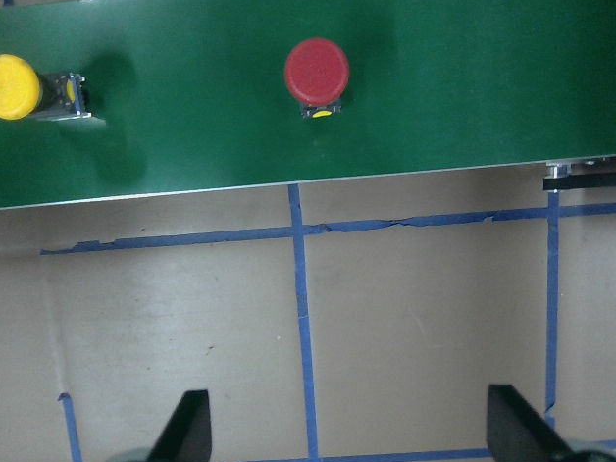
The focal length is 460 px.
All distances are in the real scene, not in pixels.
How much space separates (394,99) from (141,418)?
39.4 cm

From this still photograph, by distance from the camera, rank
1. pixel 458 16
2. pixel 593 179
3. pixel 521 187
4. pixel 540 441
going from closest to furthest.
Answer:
pixel 540 441 < pixel 458 16 < pixel 593 179 < pixel 521 187

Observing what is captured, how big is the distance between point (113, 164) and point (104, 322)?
180mm

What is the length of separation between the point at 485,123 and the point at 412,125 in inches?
2.14

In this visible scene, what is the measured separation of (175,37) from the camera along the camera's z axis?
1.115ft

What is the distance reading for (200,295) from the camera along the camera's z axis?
44.6 cm

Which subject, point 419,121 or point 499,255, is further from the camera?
point 499,255

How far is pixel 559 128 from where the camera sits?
340 mm

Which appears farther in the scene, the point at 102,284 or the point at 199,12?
the point at 102,284

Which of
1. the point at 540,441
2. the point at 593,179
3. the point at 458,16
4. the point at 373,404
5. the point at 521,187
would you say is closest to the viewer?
the point at 540,441

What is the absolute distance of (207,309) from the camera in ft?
1.47

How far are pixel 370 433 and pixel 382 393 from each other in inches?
1.74

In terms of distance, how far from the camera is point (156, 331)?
45.3cm

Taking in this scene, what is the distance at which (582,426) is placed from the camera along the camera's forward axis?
45.6 centimetres

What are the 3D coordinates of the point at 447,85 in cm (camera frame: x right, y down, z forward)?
(10.4, -10.8, 33.9)

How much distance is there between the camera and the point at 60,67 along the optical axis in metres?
0.35

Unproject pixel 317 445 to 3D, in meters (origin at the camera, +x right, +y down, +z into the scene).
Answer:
(0.010, 0.220, 0.467)

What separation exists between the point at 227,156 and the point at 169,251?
0.454ft

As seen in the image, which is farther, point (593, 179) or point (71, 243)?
point (71, 243)

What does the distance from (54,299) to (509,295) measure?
44.4 centimetres

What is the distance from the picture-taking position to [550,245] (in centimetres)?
43.0

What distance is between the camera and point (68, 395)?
465mm

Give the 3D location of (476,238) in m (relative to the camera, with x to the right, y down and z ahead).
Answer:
(0.159, 0.007, 0.431)
